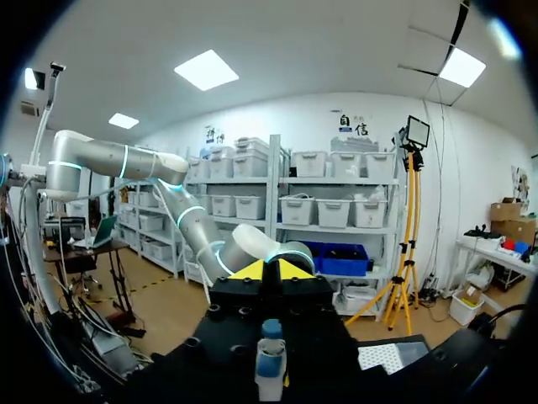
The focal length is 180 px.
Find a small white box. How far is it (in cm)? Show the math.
Pixel: (249, 206)
Edges: (250, 196), (250, 219)
Apparent span = 219 - 196 = 23 px
Real span ~ 22.7 cm
Depth = focal length * real span / apparent span = 180 * 22.7 / 23 = 177.7 cm
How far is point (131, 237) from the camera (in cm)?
263.8
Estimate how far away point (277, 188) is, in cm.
162.6
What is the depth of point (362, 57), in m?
1.226
